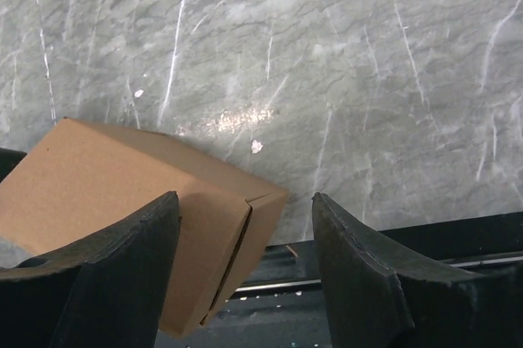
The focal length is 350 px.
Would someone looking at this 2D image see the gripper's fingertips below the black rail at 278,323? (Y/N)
N.

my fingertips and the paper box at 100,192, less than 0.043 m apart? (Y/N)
N.

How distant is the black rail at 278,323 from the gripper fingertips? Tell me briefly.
Around 0.143 m, I'd say.

